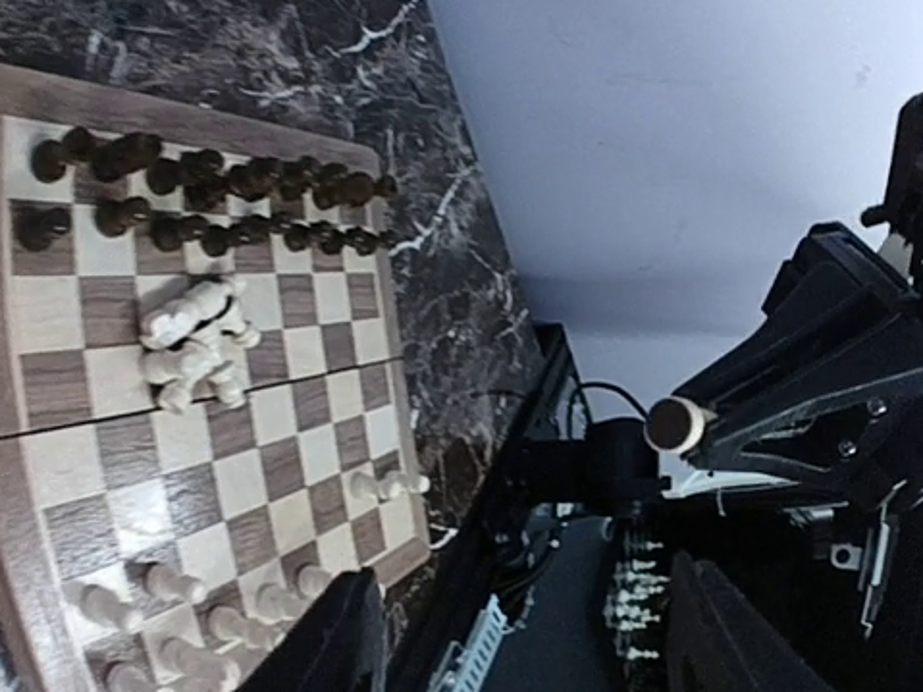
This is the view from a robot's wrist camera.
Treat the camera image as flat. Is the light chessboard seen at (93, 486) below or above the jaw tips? above
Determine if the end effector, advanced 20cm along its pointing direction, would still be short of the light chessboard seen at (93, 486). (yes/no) no
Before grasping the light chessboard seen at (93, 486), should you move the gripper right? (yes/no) no
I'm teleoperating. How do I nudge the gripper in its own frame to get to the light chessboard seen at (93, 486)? left by 16.8cm, down by 8.7cm and forward by 9.4cm
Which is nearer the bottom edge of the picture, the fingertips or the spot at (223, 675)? the spot at (223, 675)
